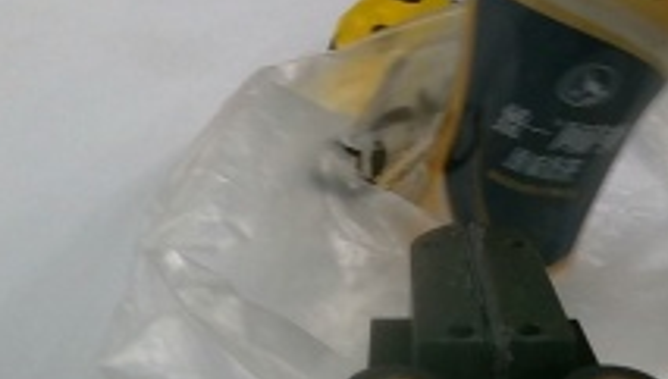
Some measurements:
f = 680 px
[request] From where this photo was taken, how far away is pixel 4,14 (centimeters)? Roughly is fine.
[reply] 31 cm
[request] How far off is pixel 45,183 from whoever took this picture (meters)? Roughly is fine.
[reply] 0.25 m
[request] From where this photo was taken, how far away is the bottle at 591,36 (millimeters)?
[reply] 143 mm
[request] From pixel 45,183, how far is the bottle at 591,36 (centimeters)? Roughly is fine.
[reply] 19 cm
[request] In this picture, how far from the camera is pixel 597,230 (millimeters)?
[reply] 257 mm
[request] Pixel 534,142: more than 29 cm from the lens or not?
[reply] no
